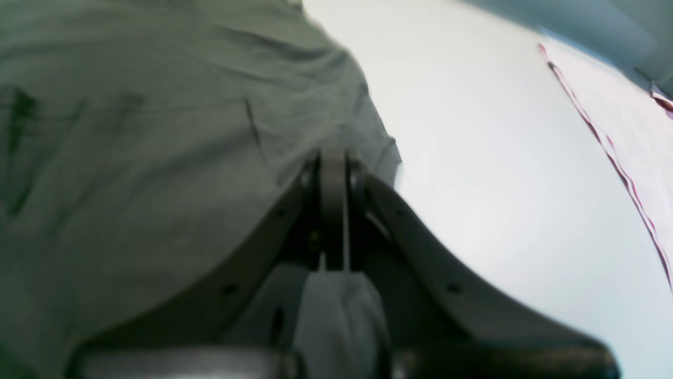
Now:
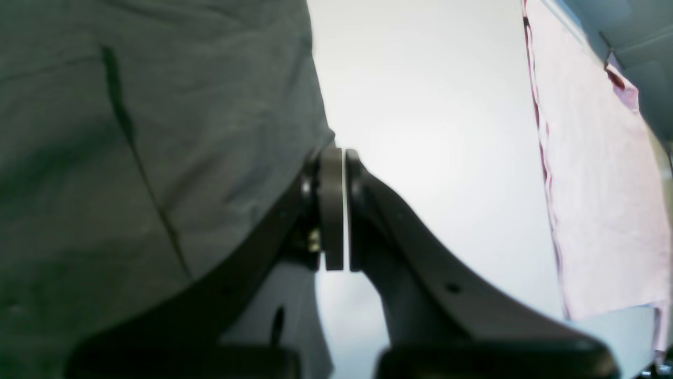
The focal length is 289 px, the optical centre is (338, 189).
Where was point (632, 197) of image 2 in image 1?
out of view
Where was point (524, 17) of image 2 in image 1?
[548, 62]
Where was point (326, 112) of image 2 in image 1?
[385, 127]
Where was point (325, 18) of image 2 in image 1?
[375, 74]
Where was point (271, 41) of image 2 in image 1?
[339, 88]
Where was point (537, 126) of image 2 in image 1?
[595, 140]
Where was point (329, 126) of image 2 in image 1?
[388, 134]
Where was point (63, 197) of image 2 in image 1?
[219, 170]
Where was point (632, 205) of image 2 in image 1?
out of view
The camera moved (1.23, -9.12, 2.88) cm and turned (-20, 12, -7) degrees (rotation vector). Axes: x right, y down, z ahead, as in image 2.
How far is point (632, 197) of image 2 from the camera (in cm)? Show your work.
Match in image 1: out of view, so can't triangulate
Estimated depth: about 60.6 cm
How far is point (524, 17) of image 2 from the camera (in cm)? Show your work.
Match in image 1: (548, 62)
Lens distortion: small
Corrected for the turn = (548, 62) rotated by (20, -12, 7) degrees = (520, -27)
Parallax in y = -27 - 17 = -44 px
Pixels from centre = -27 - 189 = -216 px
Depth = (focal length * move down - pixels from centre * move ahead) / parallax = (289 * (-9.12) - (-216) * 2.88) / (-44) = (-2635.68 - (-622.08)) / (-44) = -2013.6 / (-44) = 45.8 cm
